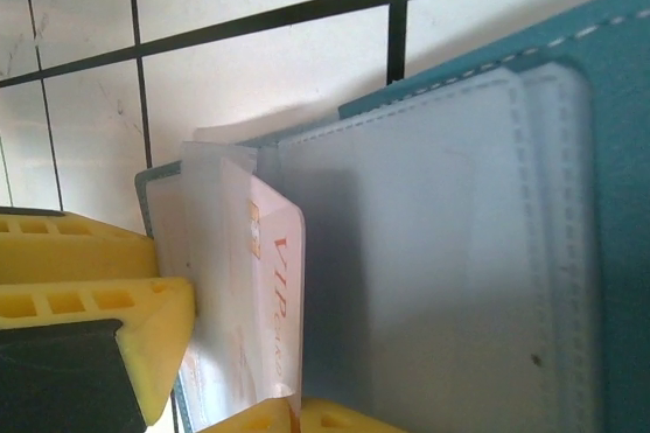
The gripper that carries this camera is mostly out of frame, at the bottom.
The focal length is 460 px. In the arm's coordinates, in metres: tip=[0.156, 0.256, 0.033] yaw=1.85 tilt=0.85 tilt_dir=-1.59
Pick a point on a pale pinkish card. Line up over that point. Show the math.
Pale pinkish card: pixel (280, 307)
Going straight down, the gripper lands at: (346, 394)
Error right in the image ≈ -0.005 m
Error up in the image ≈ 0.023 m
Image right, in the arm's axes = (cos(yaw), sin(yaw)) = (cos(1.85), sin(1.85)) = (-0.276, 0.961)
Image up, in the arm's axes = (-sin(yaw), cos(yaw)) = (-0.961, -0.276)
Move = error right × image right + error up × image up = -0.005 × (-0.276, 0.961) + 0.023 × (-0.961, -0.276) = (-0.021, -0.011) m
Target = tip + move = (0.156, 0.256) + (-0.021, -0.011) = (0.135, 0.245) m
Length of the move = √((-0.021)² + (-0.011)²) = 0.024 m
Lined up already (within 0.02 m)? 0.024 ≥ 0.02, so no
